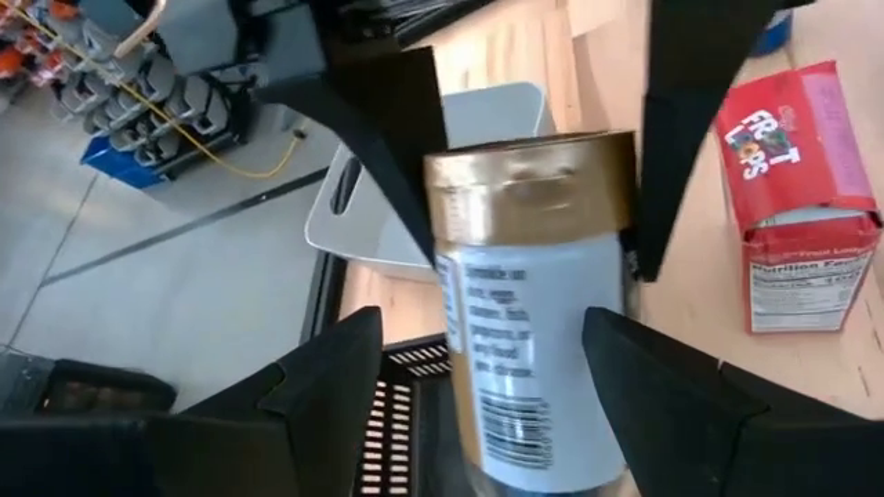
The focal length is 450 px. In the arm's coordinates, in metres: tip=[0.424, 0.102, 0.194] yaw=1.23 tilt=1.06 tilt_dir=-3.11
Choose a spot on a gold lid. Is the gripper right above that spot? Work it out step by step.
Gold lid: at (535, 191)
Going straight down, the gripper lands at: (494, 335)
Gap right in the picture ≈ 0.021 m
Gap up in the picture ≈ 0.023 m
Picture right, in the arm's axes = (cos(yaw), sin(yaw)) = (cos(1.23), sin(1.23)) = (0.334, 0.942)
Picture up, in the arm's axes = (-sin(yaw), cos(yaw)) = (-0.942, 0.334)
Move = gap right * picture right + gap up * picture up = 0.021 * (0.334, 0.942) + 0.023 * (-0.942, 0.334) = (-0.015, 0.027) m
New position = tip + move = (0.424, 0.102) + (-0.015, 0.027) = (0.409, 0.129) m
Length of the move = sqrt((-0.015)^2 + 0.027^2) = 0.031 m
Lined up (within 0.02 m)? 0.031 >= 0.02, so no
